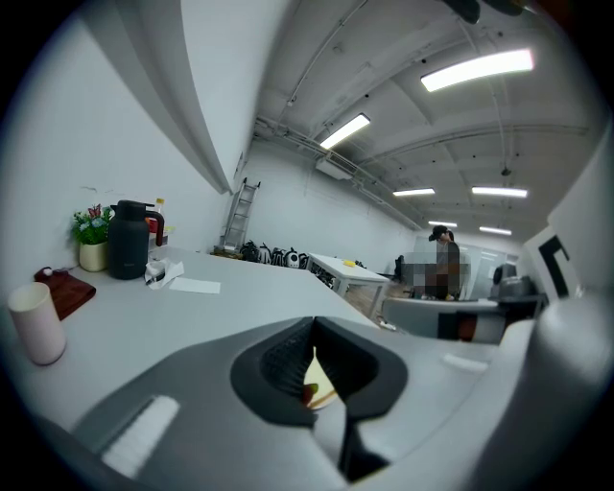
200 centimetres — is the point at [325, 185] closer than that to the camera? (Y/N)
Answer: N
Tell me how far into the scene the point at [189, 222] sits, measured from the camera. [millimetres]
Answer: 1099
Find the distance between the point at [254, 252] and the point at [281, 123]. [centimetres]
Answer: 264.3
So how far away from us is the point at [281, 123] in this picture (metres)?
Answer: 2.372
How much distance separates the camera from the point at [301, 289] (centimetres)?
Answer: 58.5
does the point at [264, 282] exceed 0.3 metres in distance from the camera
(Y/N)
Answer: Y
